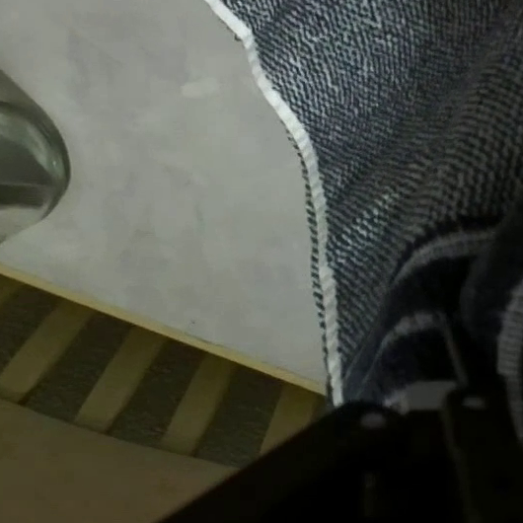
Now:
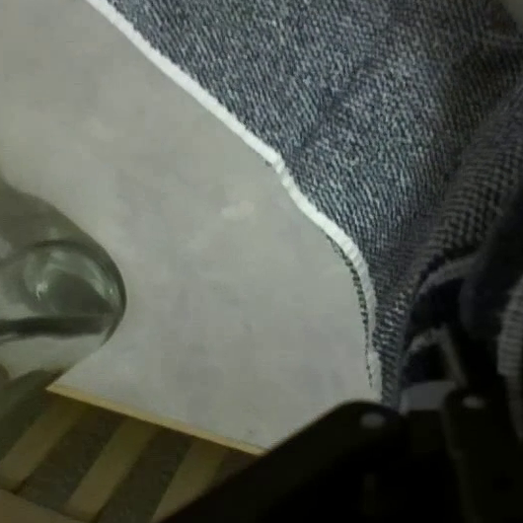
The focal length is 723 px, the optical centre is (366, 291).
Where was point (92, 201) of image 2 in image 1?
[38, 62]
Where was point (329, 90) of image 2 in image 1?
out of view
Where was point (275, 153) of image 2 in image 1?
[246, 28]
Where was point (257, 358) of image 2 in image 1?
[206, 248]
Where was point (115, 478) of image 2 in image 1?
[46, 361]
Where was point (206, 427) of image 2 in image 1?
[146, 316]
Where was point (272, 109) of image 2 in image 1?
out of view
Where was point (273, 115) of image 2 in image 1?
out of view
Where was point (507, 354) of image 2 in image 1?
on the gripper
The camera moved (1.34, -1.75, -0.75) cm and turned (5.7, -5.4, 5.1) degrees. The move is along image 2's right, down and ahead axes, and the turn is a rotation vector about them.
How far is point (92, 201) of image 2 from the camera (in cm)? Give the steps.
Same point in image 1: (38, 62)
Lens distortion: small
Without the rotation = (38, 62) rotated by (-5.7, 5.4, -5.1) degrees = (109, 171)
Parallax in y = 171 - 201 = -30 px
Pixels from centre = 171 - 291 = -120 px
Depth = (focal length * move down - pixels from centre * move ahead) / parallax = (723 * (-1.75) - (-120) * (-0.75)) / (-30) = (-1265.25 - 90) / (-30) = -1355.25 / (-30) = 45.2 cm
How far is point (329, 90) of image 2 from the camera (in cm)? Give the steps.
Same point in image 1: out of view, so can't triangulate
Depth by eye ~ 37.4 cm
